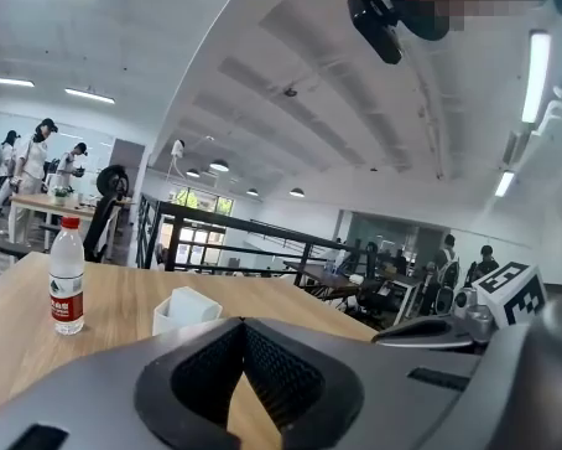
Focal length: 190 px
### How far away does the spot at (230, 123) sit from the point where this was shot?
Approx. 165.0 in.

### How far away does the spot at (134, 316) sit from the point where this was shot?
Approx. 12.7 in.

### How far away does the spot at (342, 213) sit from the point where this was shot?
Approx. 227.6 in.

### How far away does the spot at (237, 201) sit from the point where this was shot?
Approx. 216.5 in.

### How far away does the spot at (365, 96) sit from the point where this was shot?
Approx. 110.2 in.

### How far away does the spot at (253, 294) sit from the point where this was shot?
Approx. 28.6 in.

